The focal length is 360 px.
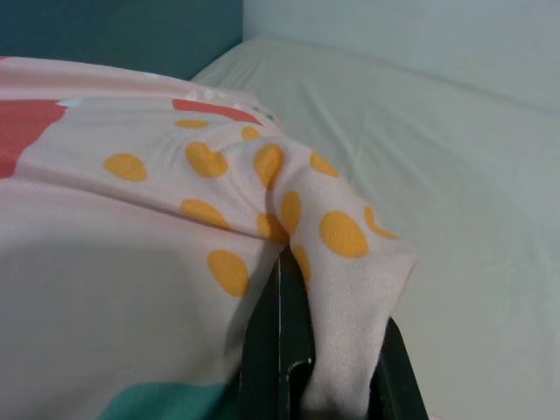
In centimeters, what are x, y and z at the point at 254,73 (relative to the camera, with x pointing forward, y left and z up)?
(75.8, 5.2, 28.6)

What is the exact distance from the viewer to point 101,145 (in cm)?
11.1

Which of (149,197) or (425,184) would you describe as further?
(425,184)

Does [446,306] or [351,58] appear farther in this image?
[351,58]

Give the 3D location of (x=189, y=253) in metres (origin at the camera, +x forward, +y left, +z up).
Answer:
(0.097, 0.024, -0.012)

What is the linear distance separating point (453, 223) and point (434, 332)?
0.185 metres

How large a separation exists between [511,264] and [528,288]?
3.6cm

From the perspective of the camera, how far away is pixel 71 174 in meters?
0.097

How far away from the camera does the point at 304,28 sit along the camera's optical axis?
881mm

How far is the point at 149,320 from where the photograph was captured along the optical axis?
84 mm

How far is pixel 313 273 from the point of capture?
0.076m

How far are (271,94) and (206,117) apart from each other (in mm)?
589

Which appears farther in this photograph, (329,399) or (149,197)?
(149,197)

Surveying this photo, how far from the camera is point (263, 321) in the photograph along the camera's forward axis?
0.073m

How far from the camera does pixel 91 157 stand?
105mm

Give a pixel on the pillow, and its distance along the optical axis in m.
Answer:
(175, 246), 0.097 m

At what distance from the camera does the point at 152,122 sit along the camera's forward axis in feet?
0.442

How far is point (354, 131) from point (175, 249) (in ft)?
1.956
